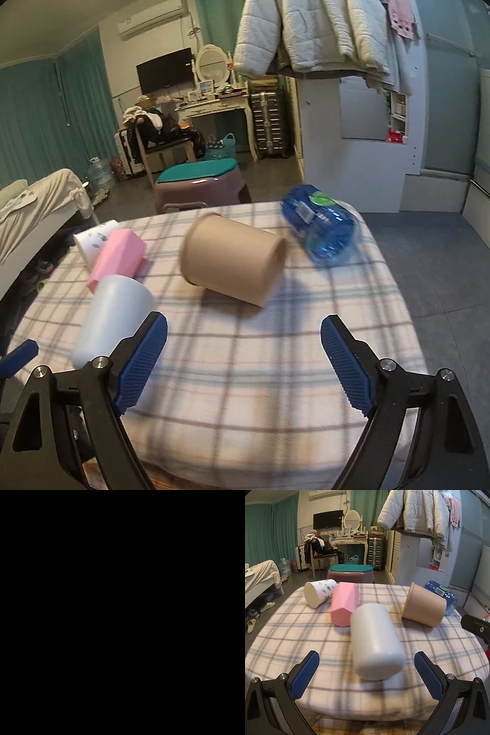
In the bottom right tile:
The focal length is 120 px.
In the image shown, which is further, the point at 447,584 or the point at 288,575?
the point at 288,575

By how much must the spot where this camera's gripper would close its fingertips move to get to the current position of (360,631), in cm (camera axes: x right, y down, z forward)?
(-0.8, -1.7, 2.1)

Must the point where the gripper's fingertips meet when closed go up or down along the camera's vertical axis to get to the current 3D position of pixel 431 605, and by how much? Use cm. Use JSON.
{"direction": "up", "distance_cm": 5.8}

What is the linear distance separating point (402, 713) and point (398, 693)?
0.032 metres

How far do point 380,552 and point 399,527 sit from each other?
1.323 metres

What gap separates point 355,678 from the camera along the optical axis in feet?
0.493

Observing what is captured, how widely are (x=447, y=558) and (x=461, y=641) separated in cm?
130.1

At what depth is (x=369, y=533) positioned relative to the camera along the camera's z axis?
2.090m

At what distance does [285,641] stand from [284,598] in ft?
5.127

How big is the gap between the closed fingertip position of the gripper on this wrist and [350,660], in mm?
65

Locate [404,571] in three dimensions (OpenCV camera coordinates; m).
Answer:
(0.398, -0.447, 1.161)

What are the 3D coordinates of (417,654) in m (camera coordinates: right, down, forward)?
(0.049, 0.041, 0.100)

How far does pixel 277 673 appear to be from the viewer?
0.440 feet

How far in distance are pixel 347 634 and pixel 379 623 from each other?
0.311 feet

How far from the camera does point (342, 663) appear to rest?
0.171m

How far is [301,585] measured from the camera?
169.9 cm

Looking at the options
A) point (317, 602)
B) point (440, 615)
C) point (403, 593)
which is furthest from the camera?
point (403, 593)

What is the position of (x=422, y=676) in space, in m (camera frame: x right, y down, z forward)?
(0.049, 0.056, 0.083)

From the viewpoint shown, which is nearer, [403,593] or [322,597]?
[322,597]

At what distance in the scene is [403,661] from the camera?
0.123 m

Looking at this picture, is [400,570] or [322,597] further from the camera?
[400,570]

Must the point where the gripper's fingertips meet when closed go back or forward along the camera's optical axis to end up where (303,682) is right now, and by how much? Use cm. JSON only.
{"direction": "back", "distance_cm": 6.1}

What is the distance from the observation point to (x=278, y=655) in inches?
6.42

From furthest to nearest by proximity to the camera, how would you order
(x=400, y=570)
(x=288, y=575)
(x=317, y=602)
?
(x=288, y=575) > (x=400, y=570) > (x=317, y=602)

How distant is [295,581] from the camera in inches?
72.78

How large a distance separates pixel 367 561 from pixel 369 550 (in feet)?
0.792

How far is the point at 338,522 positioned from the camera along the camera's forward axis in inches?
76.83
